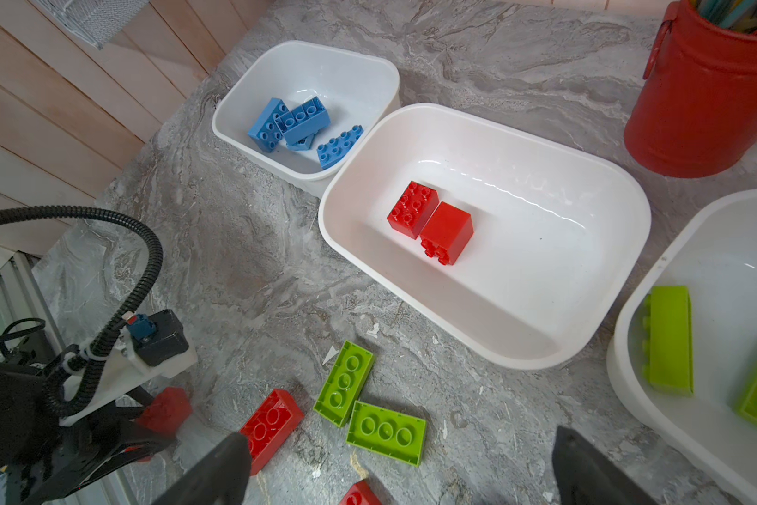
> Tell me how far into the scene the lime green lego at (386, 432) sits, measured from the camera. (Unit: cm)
Depth: 25.8 cm.
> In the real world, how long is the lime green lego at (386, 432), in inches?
Roughly 2.5 in.
